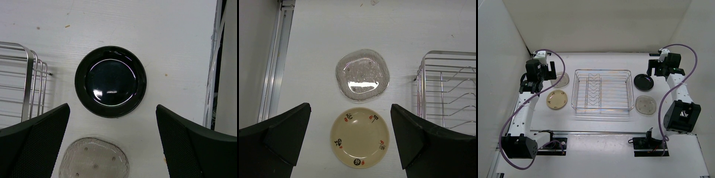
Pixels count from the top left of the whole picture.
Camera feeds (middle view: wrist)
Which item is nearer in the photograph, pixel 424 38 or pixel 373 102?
pixel 373 102

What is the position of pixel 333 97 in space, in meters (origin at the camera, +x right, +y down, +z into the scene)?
(-0.061, 0.021, 0.413)

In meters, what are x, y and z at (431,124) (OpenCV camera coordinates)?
(0.048, 0.021, 0.091)

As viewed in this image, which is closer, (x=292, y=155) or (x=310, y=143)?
(x=292, y=155)

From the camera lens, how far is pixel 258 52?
0.459m

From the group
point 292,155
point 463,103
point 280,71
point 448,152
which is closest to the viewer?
point 448,152

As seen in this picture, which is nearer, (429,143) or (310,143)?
(429,143)

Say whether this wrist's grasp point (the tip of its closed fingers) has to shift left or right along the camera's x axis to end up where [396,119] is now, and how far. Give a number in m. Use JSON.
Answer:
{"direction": "right", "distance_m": 0.042}

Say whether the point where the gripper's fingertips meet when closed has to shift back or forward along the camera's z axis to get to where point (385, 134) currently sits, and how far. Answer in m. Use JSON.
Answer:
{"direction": "forward", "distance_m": 0.228}

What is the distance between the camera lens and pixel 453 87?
401mm

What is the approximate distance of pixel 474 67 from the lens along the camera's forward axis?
390mm

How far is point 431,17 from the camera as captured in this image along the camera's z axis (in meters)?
0.449

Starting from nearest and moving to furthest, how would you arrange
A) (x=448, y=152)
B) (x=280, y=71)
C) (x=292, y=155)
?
(x=448, y=152)
(x=292, y=155)
(x=280, y=71)

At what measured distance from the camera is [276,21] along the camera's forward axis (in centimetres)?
51.3

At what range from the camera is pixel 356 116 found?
1.288ft

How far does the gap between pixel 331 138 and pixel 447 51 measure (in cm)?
34.4

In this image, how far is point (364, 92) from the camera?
407 mm

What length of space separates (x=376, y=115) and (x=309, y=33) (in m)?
0.328

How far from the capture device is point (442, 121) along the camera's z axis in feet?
1.259

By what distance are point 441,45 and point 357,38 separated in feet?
0.827

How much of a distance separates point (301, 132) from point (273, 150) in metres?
0.043

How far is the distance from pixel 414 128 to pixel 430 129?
0.036 ft

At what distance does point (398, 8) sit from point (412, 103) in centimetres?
30.5

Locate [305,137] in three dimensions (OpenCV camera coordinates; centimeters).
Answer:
(-13.6, 12.9, 39.6)

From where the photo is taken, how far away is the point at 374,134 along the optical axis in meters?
0.382

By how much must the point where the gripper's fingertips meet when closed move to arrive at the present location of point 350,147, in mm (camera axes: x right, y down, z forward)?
(-6, 131, 229)

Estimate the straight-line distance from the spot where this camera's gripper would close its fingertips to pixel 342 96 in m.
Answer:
0.265
